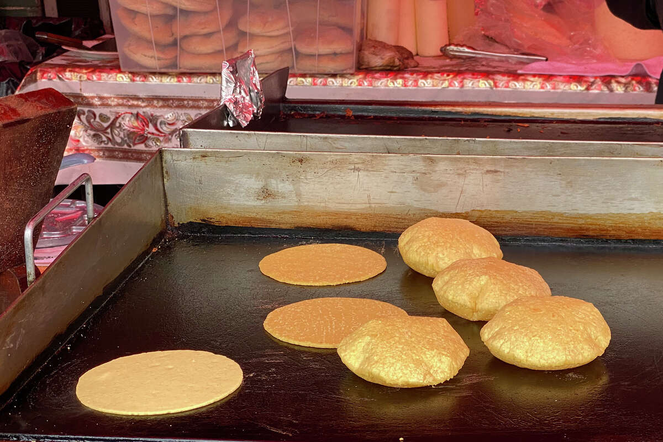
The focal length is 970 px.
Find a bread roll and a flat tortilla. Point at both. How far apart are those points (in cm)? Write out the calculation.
Bread roll: at (211, 41), depth ≈ 156.5 cm
Flat tortilla: at (158, 382), depth ≈ 94.8 cm
Offset in the image plane ≈ 44.7 cm
Depth offset = 156.5 - 94.8 = 61.7 cm
Distance = √(offset in the image plane² + depth offset²) = √(44.7² + 61.7²) = 76.2 cm
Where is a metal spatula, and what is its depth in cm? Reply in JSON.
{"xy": [77, 43], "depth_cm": 179.7}
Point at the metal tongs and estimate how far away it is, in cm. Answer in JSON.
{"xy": [484, 53], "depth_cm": 167.3}
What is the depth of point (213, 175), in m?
1.163
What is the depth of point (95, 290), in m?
1.037
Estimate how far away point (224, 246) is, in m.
1.156
